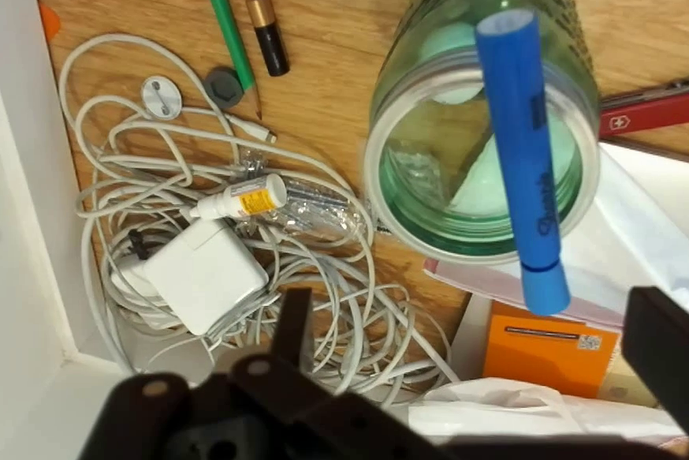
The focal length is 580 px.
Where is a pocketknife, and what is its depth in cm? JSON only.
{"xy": [688, 108], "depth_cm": 33.2}
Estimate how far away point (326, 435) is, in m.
0.088
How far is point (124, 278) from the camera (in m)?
0.480
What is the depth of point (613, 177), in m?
0.364
